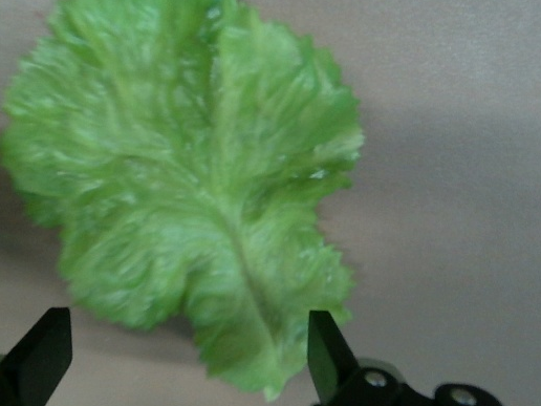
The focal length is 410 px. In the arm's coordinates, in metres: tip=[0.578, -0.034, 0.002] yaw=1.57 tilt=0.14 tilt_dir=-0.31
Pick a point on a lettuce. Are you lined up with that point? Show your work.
Lettuce: pixel (180, 132)
Going straight down, the gripper lands at: (193, 313)
Gap right in the picture ≈ 0.000 m
Gap up in the picture ≈ 0.078 m
Picture right, in the arm's axes = (cos(yaw), sin(yaw)) = (cos(1.57), sin(1.57)) = (0.001, 1.000)
Picture up, in the arm's axes = (-sin(yaw), cos(yaw)) = (-1.000, 0.001)
Move = gap right × picture right + gap up × picture up = 0.000 × (0.001, 1.000) + 0.078 × (-1.000, 0.001) = (-0.078, 0.000) m
Goal = tip + move = (0.578, -0.034) + (-0.078, 0.000) = (0.500, -0.034) m
Length of the move = √((-0.078)² + 0.000²) = 0.078 m
Lined up (within 0.02 m)? 0.078 ≥ 0.02, so no
